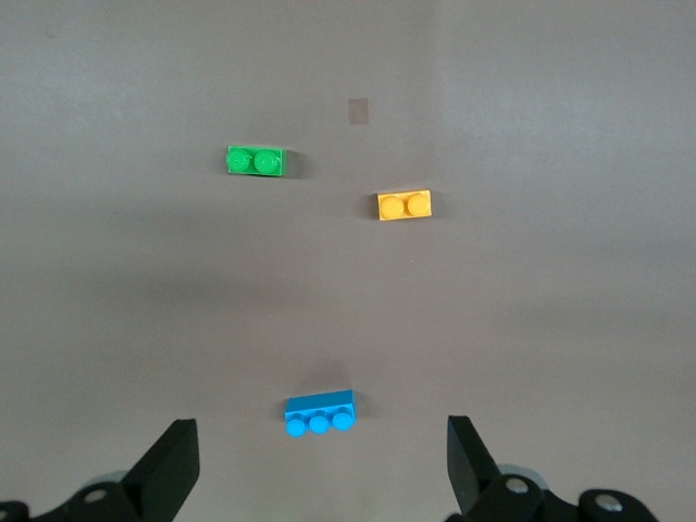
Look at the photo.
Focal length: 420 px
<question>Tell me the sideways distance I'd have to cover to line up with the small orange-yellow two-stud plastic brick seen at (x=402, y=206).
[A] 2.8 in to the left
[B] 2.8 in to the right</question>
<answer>B</answer>
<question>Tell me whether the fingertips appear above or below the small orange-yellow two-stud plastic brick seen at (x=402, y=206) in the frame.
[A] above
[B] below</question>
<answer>B</answer>
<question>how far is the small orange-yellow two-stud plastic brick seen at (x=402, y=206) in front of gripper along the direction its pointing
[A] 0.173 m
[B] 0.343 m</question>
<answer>B</answer>
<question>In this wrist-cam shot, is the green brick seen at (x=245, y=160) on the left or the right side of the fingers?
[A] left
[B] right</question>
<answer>A</answer>
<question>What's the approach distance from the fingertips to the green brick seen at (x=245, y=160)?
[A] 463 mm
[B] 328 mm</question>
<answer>B</answer>
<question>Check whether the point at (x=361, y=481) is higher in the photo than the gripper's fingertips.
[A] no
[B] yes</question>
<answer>A</answer>
